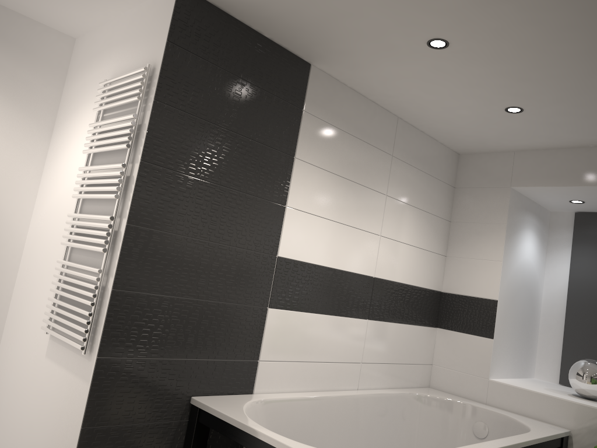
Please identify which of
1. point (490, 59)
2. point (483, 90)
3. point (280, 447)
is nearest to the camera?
point (280, 447)

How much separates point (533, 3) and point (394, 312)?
2203 mm

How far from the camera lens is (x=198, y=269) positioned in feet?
8.06

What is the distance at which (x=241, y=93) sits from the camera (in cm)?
262

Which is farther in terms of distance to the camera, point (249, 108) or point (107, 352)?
point (249, 108)

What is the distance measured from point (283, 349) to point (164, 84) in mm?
1534

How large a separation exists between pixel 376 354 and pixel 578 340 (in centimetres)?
177

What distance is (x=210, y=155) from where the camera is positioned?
98.2 inches

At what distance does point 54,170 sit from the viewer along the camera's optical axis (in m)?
2.95

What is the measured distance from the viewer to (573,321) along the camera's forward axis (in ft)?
13.4

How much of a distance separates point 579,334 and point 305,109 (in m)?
2.88

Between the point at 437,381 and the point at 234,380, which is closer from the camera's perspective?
the point at 234,380

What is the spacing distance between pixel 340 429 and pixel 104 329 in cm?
160

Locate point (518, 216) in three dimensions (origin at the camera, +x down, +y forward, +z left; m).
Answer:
(0.07, 3.95, -1.68)

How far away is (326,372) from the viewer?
3111 mm

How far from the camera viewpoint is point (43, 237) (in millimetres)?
2840

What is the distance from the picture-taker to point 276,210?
281cm

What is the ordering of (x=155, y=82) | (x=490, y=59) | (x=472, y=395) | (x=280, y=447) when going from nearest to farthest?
(x=280, y=447) → (x=155, y=82) → (x=490, y=59) → (x=472, y=395)

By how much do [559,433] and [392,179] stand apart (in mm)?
1845

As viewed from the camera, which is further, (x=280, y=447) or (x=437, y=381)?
(x=437, y=381)

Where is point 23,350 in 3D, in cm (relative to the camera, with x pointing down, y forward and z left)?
(75, 268, 142)

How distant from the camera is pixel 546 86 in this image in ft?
9.03

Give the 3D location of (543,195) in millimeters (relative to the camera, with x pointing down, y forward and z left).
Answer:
(-86, 3931, -1865)
